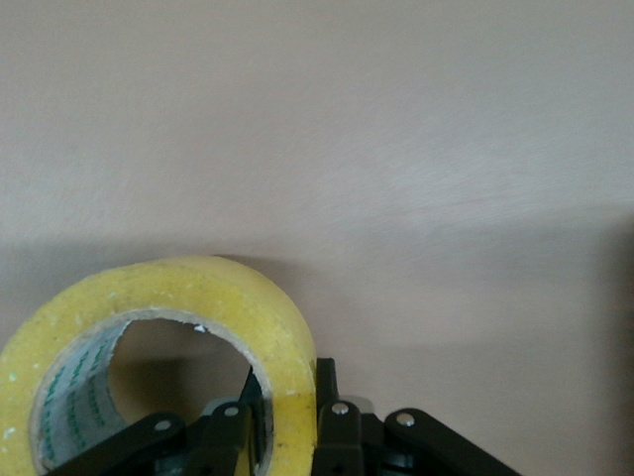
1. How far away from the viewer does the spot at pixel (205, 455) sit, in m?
around 0.090 m
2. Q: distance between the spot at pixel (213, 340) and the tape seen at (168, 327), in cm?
around 2.2 cm
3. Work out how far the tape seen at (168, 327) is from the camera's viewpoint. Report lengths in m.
around 0.182 m
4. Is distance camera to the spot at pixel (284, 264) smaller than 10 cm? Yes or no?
no
